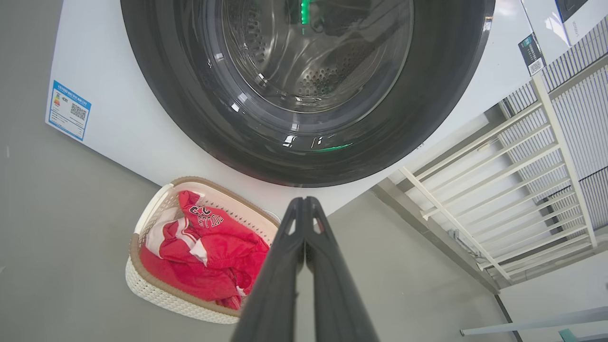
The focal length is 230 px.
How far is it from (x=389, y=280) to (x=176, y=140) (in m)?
1.002

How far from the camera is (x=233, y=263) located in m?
0.461

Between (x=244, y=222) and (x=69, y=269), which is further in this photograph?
(x=244, y=222)

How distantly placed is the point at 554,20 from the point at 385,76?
261 millimetres

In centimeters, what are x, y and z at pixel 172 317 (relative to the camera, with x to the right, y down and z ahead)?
(-23.4, 27.4, 40.1)

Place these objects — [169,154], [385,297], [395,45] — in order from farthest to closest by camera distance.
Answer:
[385,297] → [169,154] → [395,45]

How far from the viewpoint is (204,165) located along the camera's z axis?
0.490 m

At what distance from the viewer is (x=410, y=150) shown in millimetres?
395

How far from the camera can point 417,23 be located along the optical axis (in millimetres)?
310

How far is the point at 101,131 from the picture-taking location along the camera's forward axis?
44.8 centimetres

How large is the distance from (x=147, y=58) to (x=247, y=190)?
1.015ft

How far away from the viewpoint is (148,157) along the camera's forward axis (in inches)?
19.02

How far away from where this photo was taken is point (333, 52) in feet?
1.270

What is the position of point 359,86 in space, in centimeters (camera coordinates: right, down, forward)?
(9.6, -13.2, 39.5)

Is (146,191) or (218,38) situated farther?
(146,191)

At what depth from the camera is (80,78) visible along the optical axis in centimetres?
38.0

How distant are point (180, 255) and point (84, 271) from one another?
14.5 cm
